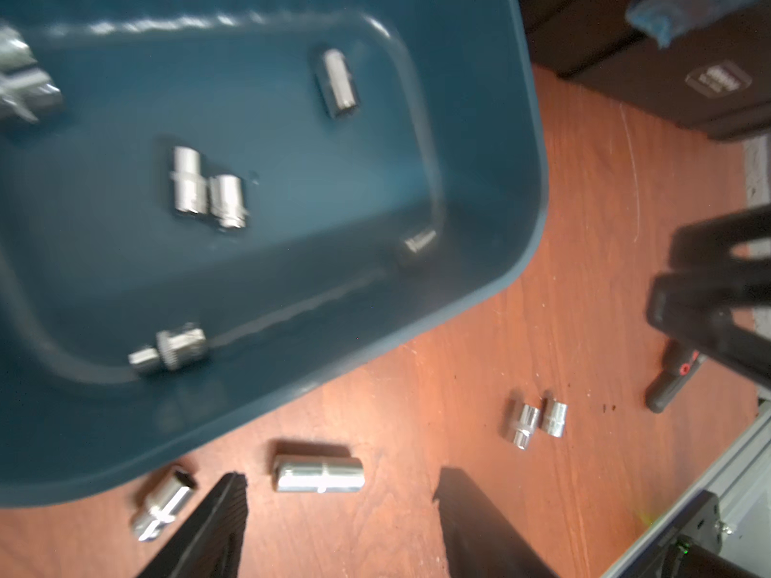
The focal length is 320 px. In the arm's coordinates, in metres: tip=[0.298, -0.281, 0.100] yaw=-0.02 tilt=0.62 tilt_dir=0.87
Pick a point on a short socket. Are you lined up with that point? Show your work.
Short socket: at (177, 486)
Where the gripper would land if lowered vertically: (282, 396)
Offset right in the image: about -0.049 m
Offset up in the image: about -0.028 m
Image right, in the arm's axes = (cos(yaw), sin(yaw)) = (cos(-0.02), sin(-0.02)) = (1.000, -0.020)
Image up, in the arm's axes = (-sin(yaw), cos(yaw)) = (0.020, 1.000)
Move = offset right * image right + offset up * image up = -0.049 * (1.000, -0.020) + (-0.028) * (0.020, 1.000) = (-0.050, -0.027) m
Target = tip + move = (0.298, -0.281) + (-0.050, -0.027) = (0.248, -0.308) m
Length of the move = sqrt((-0.050)^2 + (-0.027)^2) = 0.057 m
Lined up (within 0.02 m)? 0.057 >= 0.02, so no
